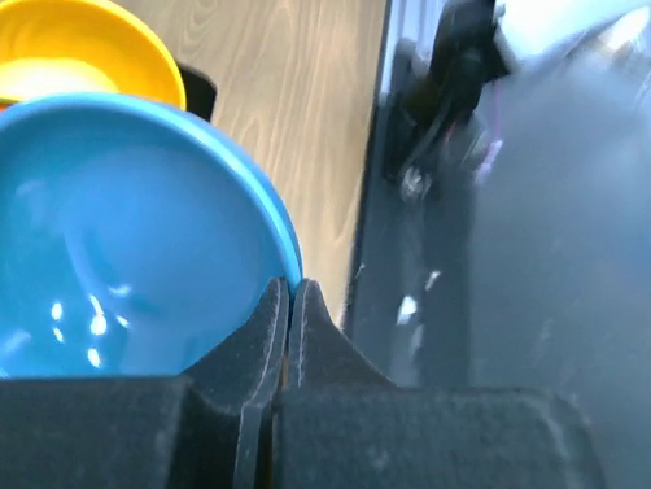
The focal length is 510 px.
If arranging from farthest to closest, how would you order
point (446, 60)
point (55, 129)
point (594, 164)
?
1. point (594, 164)
2. point (446, 60)
3. point (55, 129)

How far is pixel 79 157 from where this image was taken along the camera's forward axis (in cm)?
14.9

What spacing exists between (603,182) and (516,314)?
0.933 ft

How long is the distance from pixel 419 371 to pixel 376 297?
7.2 cm

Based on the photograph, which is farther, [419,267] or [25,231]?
[419,267]

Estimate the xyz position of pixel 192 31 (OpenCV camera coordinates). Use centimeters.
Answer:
(-12.2, -19.6, 45.6)

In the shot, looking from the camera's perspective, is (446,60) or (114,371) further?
(446,60)

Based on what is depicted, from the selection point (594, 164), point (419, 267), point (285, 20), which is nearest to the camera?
point (419, 267)

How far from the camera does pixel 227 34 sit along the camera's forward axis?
474 millimetres

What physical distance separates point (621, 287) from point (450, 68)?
14.12 inches

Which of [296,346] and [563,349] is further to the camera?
[563,349]

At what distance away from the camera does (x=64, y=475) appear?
30mm

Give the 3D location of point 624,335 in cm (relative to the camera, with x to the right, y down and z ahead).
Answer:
(33.7, 10.2, 57.7)

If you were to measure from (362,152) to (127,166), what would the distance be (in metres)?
0.37

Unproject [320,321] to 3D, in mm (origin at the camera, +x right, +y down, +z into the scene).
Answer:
(-1, 16, 109)

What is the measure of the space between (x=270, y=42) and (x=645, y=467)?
566 mm

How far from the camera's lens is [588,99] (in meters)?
0.74

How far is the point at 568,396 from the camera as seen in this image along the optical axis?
0.50 meters

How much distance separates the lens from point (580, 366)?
527mm

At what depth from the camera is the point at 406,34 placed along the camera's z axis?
60.0cm

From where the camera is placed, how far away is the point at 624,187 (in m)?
0.69

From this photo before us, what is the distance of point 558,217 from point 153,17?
1.607 ft

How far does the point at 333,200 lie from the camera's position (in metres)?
0.46
